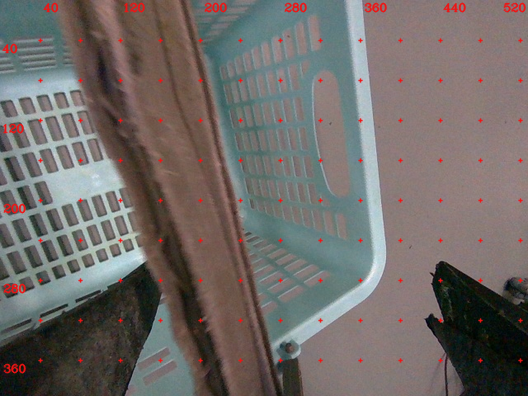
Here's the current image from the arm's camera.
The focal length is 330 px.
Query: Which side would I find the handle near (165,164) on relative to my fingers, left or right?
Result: left
